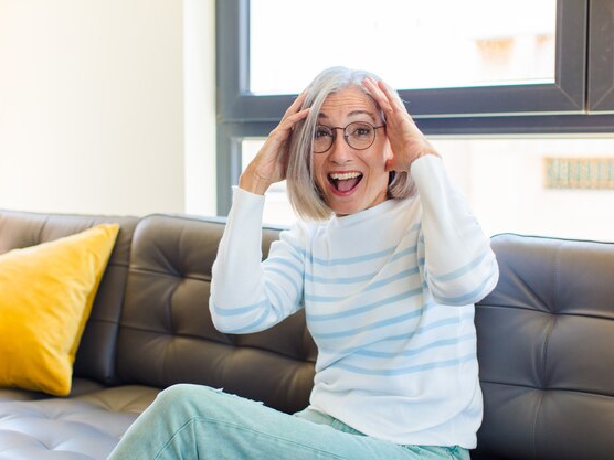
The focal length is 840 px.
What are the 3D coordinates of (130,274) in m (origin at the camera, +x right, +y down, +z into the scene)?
(-0.51, 0.13, 2.42)

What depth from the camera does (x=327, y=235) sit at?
1.79 m

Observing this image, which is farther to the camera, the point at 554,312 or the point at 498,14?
the point at 498,14

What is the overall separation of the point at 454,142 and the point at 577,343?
869mm

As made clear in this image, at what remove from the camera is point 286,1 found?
2766 mm

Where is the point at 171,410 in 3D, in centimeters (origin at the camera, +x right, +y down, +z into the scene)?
(-23, 30, 141)

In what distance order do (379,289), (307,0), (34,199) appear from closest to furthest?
(379,289) < (307,0) < (34,199)

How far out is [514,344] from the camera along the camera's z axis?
1.77 m

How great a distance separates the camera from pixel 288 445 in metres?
1.40

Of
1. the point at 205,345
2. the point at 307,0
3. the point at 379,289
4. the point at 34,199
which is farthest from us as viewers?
the point at 34,199

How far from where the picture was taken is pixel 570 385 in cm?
169

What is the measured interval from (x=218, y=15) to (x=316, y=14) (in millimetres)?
367

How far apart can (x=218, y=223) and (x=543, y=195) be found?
0.90m

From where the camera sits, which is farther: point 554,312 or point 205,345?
point 205,345

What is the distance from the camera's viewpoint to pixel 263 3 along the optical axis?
2.81 metres

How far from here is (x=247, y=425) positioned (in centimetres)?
140

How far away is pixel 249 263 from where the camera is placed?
1696 millimetres

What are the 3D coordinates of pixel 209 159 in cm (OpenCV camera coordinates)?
(-33, -24, 286)

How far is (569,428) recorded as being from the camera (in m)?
1.67

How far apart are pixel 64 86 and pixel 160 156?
53 centimetres

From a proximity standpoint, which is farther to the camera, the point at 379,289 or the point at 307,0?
the point at 307,0

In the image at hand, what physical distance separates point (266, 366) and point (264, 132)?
3.05 ft

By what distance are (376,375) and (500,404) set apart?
31 cm
